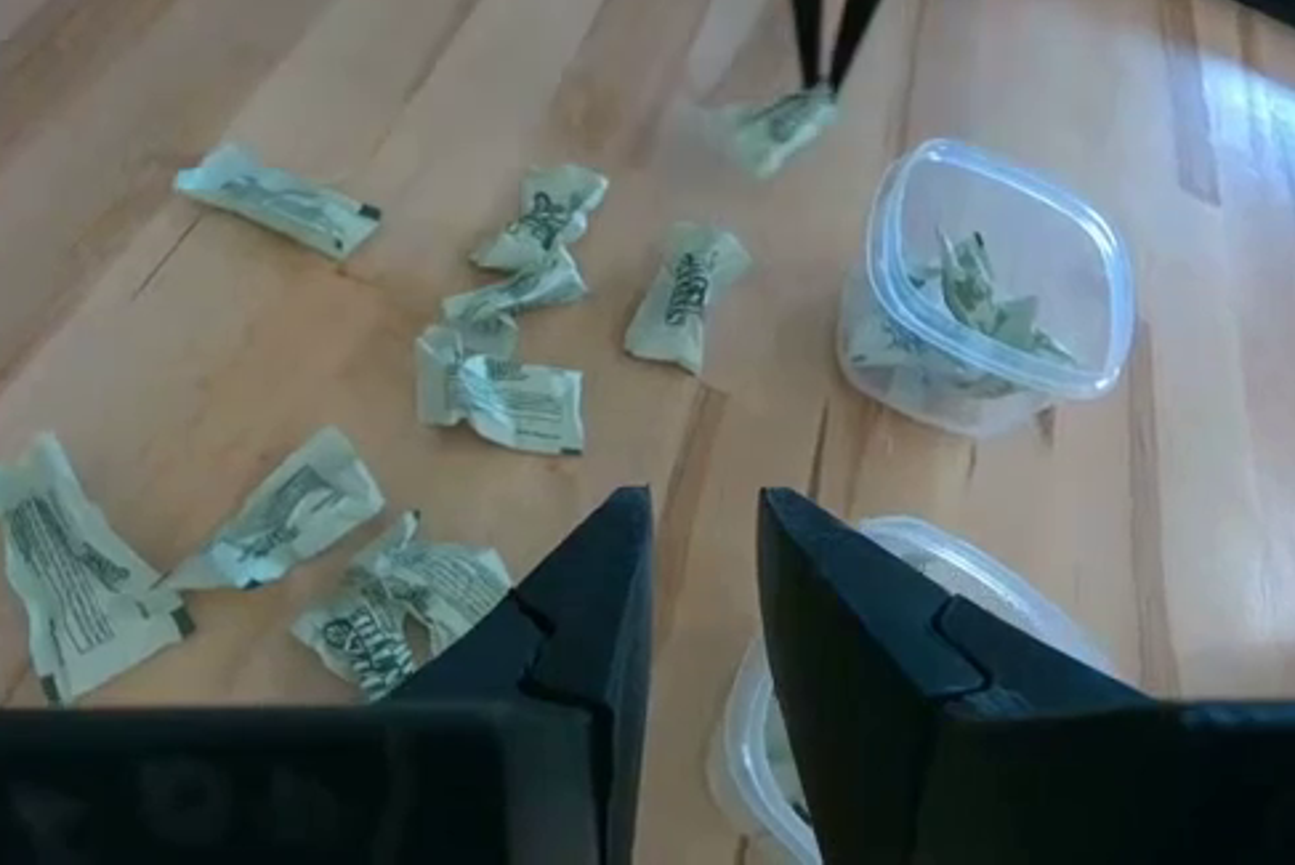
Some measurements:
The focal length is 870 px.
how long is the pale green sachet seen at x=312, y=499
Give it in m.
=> 0.048 m
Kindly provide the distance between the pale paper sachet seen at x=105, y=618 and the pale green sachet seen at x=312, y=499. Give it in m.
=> 0.054 m
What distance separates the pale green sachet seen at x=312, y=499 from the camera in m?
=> 0.226 m
